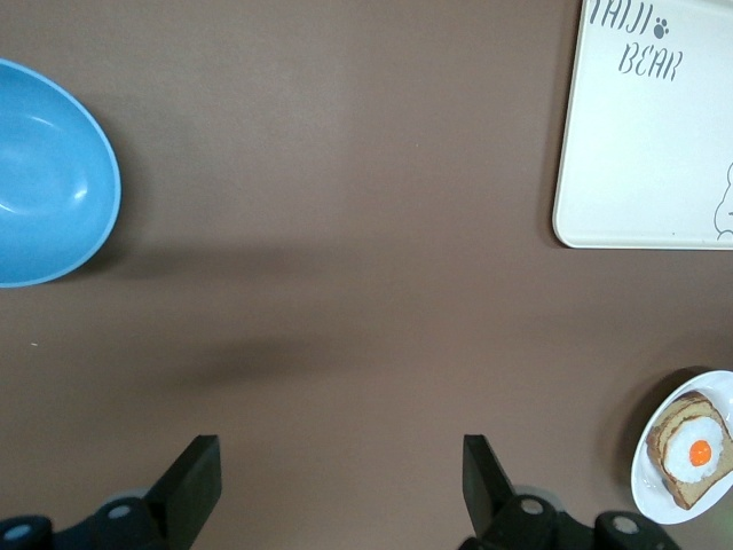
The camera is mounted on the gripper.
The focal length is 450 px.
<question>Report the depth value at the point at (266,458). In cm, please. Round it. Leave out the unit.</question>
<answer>41</answer>
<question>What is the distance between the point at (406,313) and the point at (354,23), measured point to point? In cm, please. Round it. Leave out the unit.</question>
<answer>25</answer>
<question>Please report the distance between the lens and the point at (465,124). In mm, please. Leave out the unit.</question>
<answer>402</answer>
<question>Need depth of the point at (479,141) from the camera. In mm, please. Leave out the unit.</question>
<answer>411</answer>
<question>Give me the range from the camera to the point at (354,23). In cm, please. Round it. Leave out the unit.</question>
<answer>35</answer>
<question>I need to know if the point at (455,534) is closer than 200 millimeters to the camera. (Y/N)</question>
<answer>N</answer>
